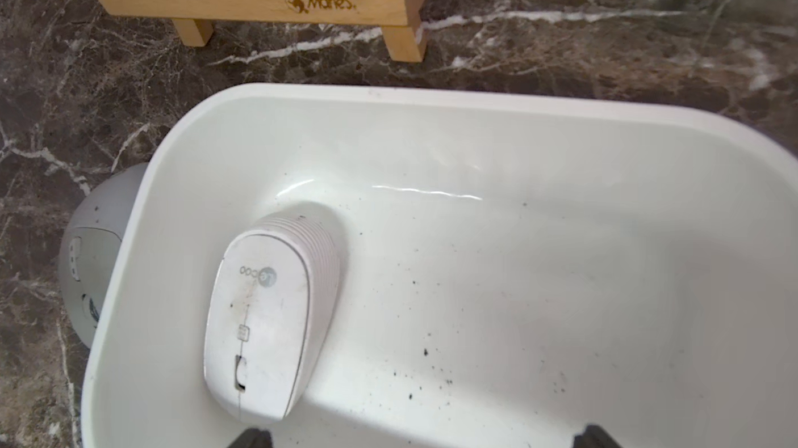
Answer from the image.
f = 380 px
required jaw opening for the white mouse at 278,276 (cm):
5.9
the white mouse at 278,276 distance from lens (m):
0.181
